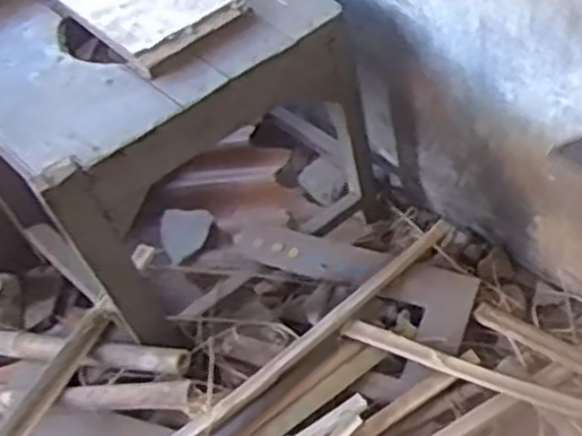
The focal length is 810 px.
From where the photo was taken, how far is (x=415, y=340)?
3.639ft

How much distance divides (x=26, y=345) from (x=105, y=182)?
401 mm

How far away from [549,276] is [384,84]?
0.378 metres

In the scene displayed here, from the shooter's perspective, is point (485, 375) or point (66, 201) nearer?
point (66, 201)

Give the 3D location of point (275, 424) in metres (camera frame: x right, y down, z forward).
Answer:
(-0.014, 0.267, 1.089)

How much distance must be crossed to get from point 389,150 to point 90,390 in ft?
1.794

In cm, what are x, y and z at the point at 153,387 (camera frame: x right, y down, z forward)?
(-17.0, 22.1, 113.3)

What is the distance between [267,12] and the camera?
104.8 centimetres

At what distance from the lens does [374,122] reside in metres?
1.265

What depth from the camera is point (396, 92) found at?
117.8 centimetres

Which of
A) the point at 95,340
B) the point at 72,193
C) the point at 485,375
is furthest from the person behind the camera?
the point at 95,340

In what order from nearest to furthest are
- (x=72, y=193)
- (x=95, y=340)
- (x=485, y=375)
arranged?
(x=72, y=193), (x=485, y=375), (x=95, y=340)

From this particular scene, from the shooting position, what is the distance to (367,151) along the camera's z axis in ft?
4.137

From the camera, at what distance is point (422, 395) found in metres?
1.065

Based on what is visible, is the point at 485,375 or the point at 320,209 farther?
the point at 320,209

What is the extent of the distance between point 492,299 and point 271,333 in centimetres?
31.9

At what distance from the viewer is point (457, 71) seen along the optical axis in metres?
1.017

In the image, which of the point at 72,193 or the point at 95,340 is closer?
the point at 72,193

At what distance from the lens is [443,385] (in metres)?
1.071

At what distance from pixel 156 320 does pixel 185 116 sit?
0.433m

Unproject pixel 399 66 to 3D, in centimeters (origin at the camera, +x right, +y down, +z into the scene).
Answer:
(15.2, -21.3, 112.0)

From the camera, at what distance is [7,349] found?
1.259 metres

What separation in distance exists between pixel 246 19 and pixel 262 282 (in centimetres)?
40.8
